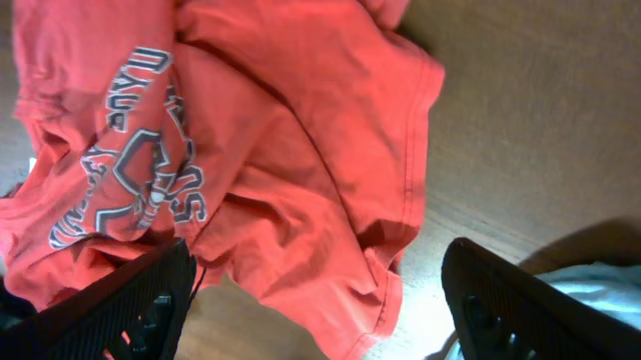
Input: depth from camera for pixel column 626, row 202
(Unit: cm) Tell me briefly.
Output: 27.8 cm or so.
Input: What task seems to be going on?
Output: The gripper seems to be handling a piece of cloth, perhaps to fold or pick it up.
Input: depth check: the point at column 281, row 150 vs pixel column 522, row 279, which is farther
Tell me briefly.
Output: Looks like the point at column 281, row 150.
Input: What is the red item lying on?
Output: A brown, flat surface
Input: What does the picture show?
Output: A crumpled red cloth with grey lettering and a star lies on a brown surface, with dark gripper fingers at the bottom and some light blue material at the lower right.
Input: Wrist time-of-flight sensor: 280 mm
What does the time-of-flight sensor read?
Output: The time-of-flight sensor reads 280 mm.
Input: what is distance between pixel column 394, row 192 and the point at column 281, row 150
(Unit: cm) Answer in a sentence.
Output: My estimate is 11.6 cm.
